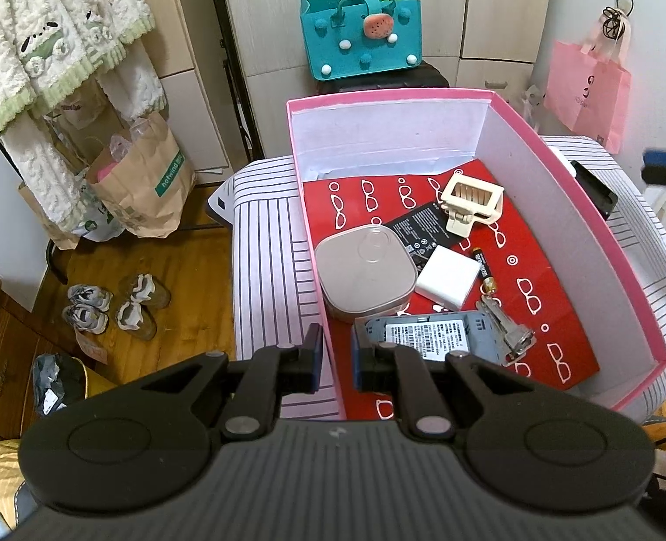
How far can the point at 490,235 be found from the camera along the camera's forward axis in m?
0.271

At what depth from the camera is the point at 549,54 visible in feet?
2.582

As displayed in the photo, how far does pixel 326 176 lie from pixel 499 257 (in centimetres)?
18.6

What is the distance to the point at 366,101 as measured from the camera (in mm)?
260

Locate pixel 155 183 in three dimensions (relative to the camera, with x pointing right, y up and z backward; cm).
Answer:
(-54.7, 26.3, -86.9)

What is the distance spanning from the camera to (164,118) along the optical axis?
0.980 meters

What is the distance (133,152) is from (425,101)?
857 millimetres

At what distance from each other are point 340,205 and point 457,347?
167 mm

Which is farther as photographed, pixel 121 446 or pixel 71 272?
pixel 71 272

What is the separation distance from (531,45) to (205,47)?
117.5 cm

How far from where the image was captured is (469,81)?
0.953m

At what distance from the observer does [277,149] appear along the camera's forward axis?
1.098m

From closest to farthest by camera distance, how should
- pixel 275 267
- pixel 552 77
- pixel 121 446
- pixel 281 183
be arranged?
pixel 121 446, pixel 275 267, pixel 281 183, pixel 552 77

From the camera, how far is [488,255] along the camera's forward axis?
26.2 centimetres

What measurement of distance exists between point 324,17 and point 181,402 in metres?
0.791

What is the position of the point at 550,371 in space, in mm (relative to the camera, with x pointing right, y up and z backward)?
(165, -80, -199)

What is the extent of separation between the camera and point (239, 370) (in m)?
0.089

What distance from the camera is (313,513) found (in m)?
0.039

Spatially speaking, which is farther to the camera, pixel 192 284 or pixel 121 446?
pixel 192 284

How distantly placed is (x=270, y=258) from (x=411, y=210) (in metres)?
0.142

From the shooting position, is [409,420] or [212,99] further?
[212,99]

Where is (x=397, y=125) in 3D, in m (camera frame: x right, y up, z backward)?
(0.061, 0.137, -0.284)

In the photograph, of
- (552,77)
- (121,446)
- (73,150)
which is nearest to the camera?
(121,446)
